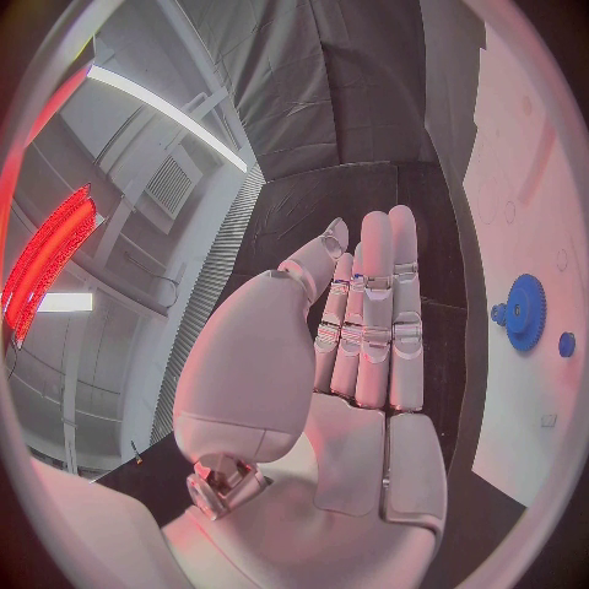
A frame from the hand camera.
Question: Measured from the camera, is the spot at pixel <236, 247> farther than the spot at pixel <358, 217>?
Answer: yep

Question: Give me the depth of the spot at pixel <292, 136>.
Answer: roughly 102.2 centimetres

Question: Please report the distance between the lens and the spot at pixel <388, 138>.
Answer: roughly 87.5 centimetres

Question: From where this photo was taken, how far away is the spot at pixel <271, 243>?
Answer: roughly 105.8 centimetres

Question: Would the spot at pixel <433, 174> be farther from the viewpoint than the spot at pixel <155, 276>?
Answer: nope

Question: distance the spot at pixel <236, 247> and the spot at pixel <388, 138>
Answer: roughly 136.6 centimetres

